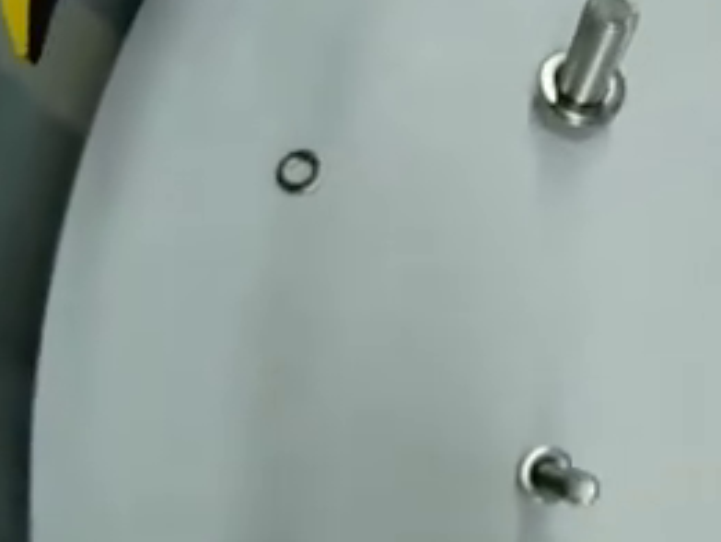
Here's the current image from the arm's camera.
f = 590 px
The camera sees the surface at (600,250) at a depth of 21.3 centimetres.
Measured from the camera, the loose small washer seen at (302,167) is 23.9 centimetres away.
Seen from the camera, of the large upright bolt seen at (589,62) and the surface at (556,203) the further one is the surface at (556,203).
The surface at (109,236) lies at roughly 24.5 centimetres from the camera.
